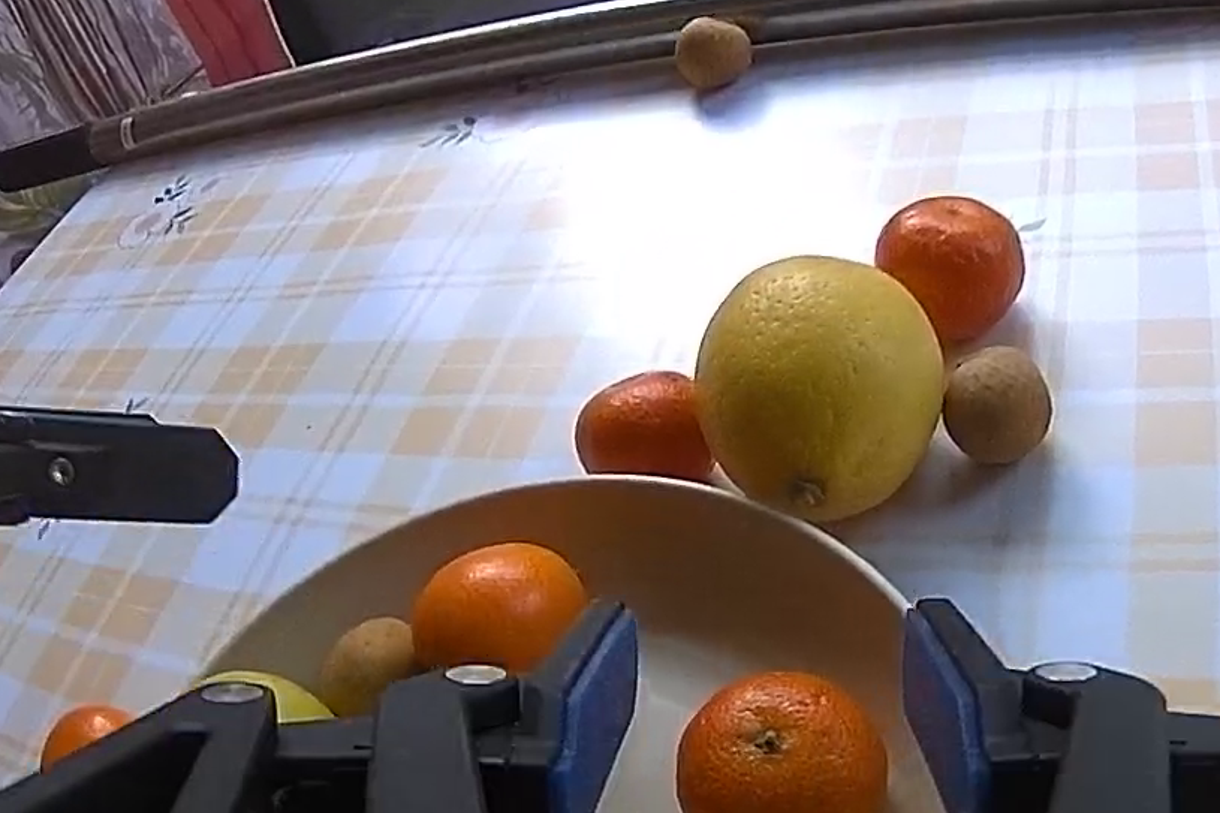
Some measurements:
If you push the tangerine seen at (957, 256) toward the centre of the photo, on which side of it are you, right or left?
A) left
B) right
B)

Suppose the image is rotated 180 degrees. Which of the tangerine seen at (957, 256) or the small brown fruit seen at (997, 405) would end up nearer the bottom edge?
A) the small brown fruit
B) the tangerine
B)

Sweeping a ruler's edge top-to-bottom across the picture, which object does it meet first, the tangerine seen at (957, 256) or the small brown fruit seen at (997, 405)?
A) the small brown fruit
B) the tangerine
B)

